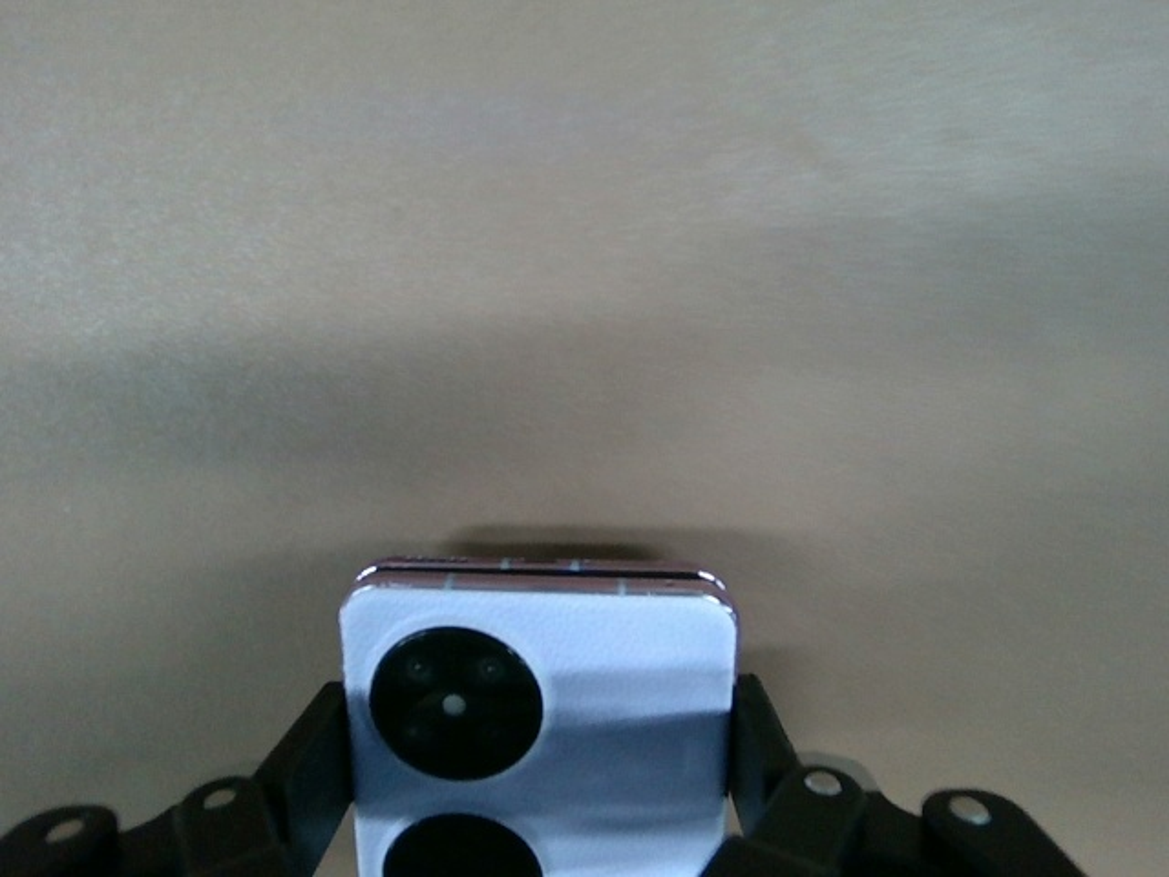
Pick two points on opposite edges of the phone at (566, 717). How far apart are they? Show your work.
Real size: about 7.2 cm
Opposite edges: (349, 717), (727, 717)
Apparent size = 727 - 349 = 378 px
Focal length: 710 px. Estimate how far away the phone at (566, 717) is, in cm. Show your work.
Depth = focal length * real size / apparent size = 710 * 7.2 / 378 = 13.5 cm
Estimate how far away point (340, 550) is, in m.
0.162
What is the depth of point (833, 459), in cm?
15.2
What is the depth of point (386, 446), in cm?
15.6
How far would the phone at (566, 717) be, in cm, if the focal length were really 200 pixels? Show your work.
Depth = focal length * real size / apparent size = 200 * 7.2 / 378 = 3.8 cm
